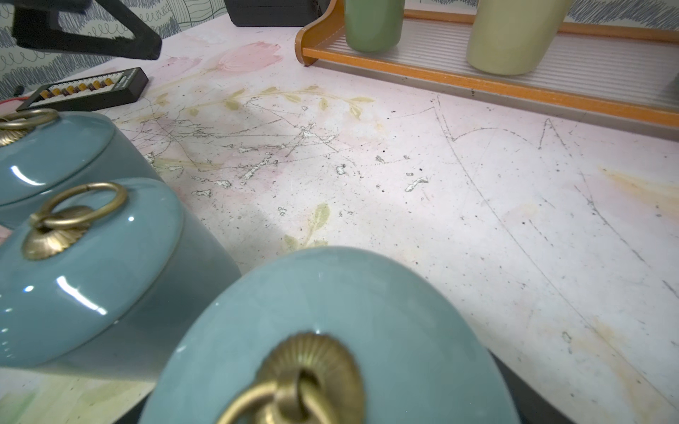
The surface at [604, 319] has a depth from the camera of 13.1 cm.
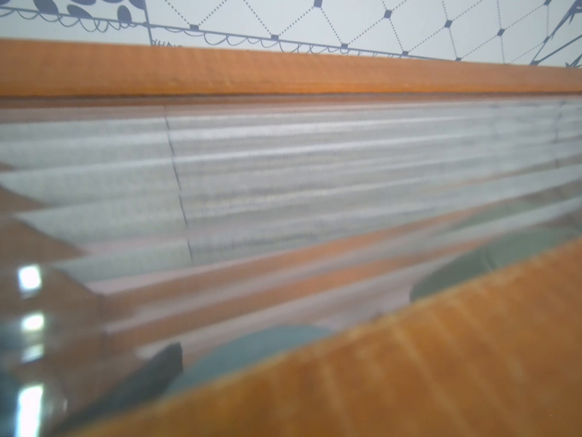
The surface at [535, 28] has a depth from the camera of 26.6 cm.
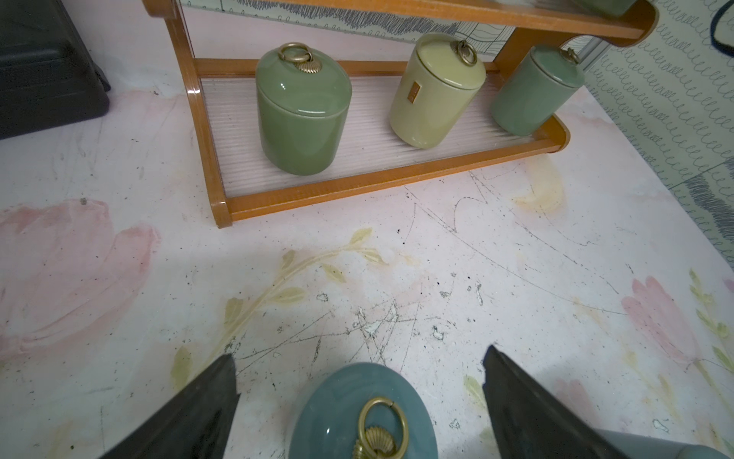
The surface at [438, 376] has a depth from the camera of 22.3 cm.
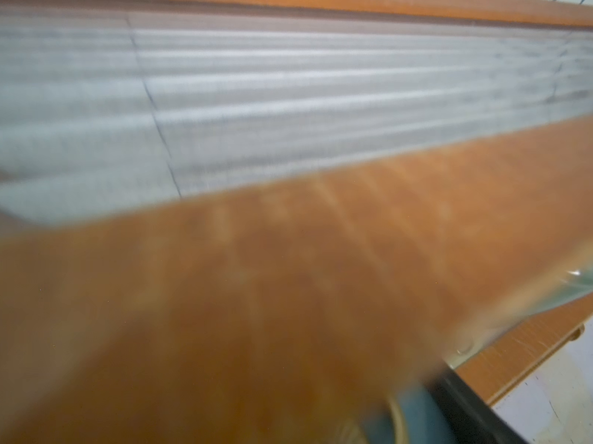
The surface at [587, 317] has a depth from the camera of 17.6 cm.
